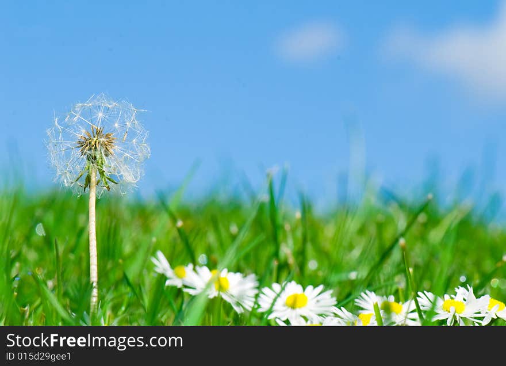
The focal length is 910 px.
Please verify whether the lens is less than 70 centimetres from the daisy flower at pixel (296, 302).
Yes
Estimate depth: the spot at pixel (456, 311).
About 28.7 centimetres
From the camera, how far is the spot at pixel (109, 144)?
About 25.8 centimetres
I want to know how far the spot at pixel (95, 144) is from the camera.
About 25.5 centimetres
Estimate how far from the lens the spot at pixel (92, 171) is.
About 25.2 centimetres
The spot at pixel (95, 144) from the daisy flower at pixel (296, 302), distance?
About 8.7 centimetres
